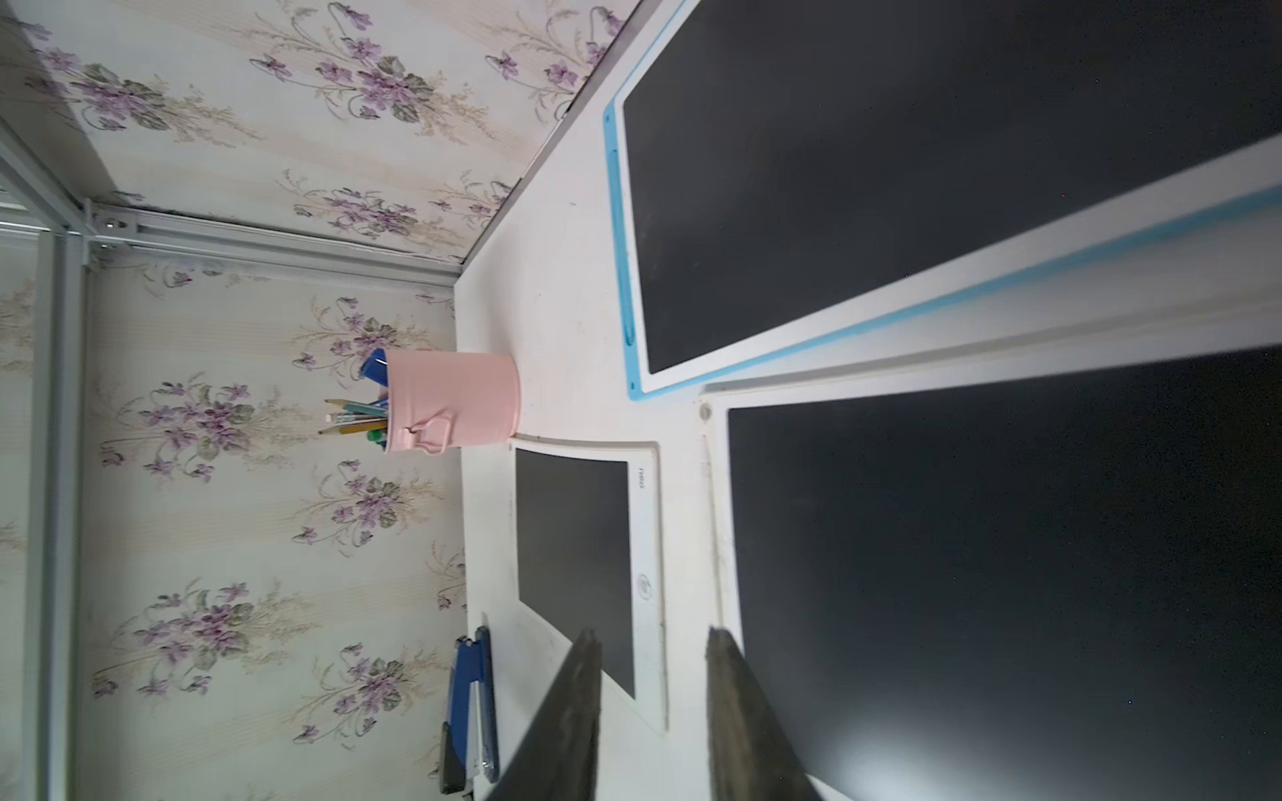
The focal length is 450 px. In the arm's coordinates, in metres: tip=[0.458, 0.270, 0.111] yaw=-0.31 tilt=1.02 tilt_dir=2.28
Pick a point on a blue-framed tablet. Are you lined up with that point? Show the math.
Blue-framed tablet: at (861, 162)
Where the gripper would land if lowered vertically: (890, 555)
Error right in the image ≈ -0.010 m
Error up in the image ≈ 0.129 m
Image right, in the arm's axes = (cos(yaw), sin(yaw)) = (cos(-0.31), sin(-0.31)) = (0.952, -0.305)
Image up, in the arm's axes = (-sin(yaw), cos(yaw)) = (0.305, 0.952)
Move = error right × image right + error up × image up = -0.010 × (0.952, -0.305) + 0.129 × (0.305, 0.952) = (0.030, 0.126) m
Goal = tip + move = (0.458, 0.270) + (0.030, 0.126) = (0.488, 0.396) m
Length of the move = √(0.030² + 0.126²) = 0.130 m
Lined up (within 0.02 m)? 0.130 ≥ 0.02, so no
